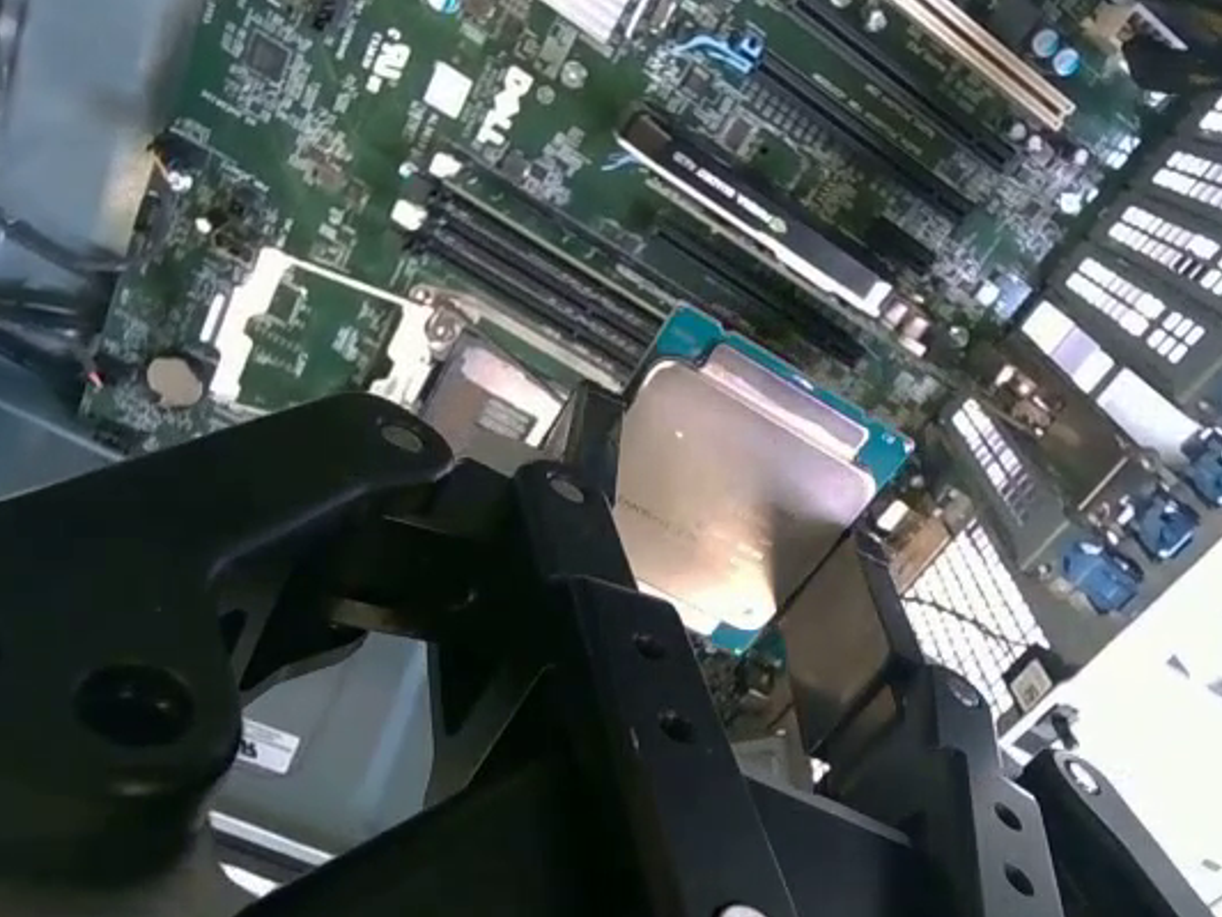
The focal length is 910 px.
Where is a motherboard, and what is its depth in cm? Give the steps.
Position in the image: (405, 175)
Edge pixels: (141, 218), (1085, 218)
Apparent size = 1085 − 141 = 944 px
Physical size ≈ 33.4 cm
Distance = focal length × physical size ÷ apparent size = 910 × 33.4 ÷ 944 = 32.2 cm
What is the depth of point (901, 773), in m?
0.106
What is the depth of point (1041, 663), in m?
0.255
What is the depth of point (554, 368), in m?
0.347
